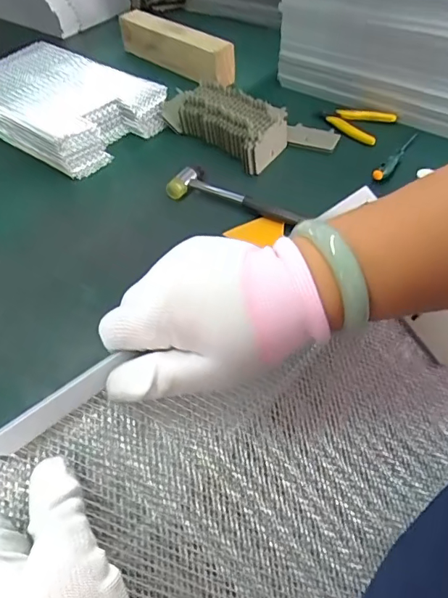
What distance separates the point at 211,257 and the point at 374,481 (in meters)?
0.181

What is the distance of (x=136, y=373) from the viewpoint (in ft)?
0.805

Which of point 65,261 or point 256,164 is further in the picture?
point 256,164

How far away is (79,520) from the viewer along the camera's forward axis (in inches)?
8.08

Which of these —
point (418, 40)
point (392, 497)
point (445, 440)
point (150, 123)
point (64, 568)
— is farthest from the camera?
point (150, 123)

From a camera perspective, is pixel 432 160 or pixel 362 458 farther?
pixel 432 160

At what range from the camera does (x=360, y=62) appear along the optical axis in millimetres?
680

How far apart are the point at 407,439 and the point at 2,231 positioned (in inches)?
20.55

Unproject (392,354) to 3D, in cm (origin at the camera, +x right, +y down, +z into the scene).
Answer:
(12.5, 4.1, 35.1)

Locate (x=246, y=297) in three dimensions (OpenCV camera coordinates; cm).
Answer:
(1.2, -0.1, 25.8)

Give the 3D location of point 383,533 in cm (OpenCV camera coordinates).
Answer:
(10.0, 14.6, 29.6)

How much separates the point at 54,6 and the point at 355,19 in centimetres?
65.2

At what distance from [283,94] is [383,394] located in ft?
2.115

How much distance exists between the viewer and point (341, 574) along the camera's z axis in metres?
0.280

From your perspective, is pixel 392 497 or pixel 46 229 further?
pixel 46 229

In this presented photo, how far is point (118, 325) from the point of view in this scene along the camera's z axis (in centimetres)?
25.7

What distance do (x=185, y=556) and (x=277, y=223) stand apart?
396 mm

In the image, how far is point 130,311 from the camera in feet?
0.849

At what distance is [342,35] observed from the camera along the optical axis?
2.214ft

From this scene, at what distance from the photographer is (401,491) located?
1.027ft

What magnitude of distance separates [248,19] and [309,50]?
1.305 feet

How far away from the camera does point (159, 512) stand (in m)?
0.266

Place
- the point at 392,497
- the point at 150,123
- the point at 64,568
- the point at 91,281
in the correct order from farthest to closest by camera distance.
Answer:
1. the point at 150,123
2. the point at 91,281
3. the point at 392,497
4. the point at 64,568
